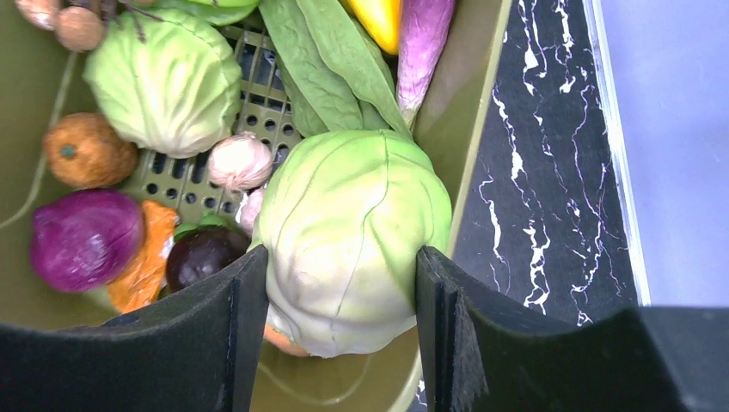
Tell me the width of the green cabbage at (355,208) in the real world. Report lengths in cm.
6.3 centimetres
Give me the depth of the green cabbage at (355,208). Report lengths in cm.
12.9 centimetres
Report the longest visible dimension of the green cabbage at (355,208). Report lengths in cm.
9.1 centimetres
